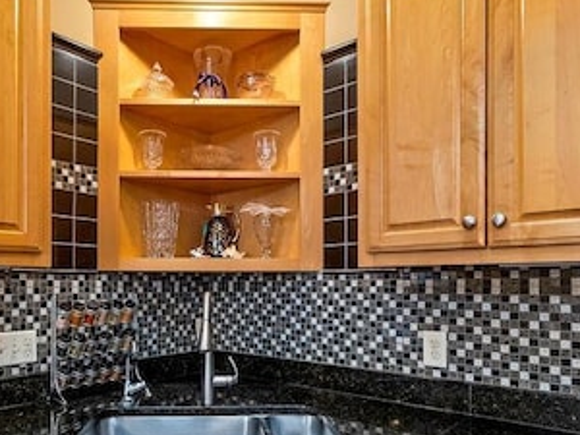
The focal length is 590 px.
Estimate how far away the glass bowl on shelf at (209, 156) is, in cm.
208.0
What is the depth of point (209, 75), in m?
2.043
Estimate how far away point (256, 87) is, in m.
2.010
